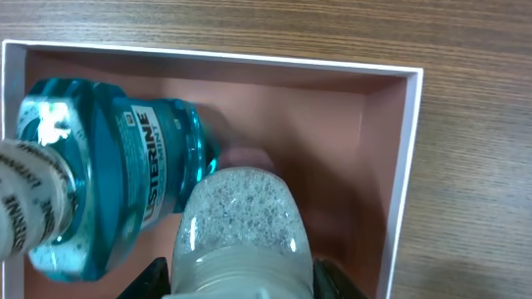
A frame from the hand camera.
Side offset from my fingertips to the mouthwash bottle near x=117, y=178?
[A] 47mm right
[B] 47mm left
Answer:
B
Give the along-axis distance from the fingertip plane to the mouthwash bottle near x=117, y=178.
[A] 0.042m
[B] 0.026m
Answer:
B
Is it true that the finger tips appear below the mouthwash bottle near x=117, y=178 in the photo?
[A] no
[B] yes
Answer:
B
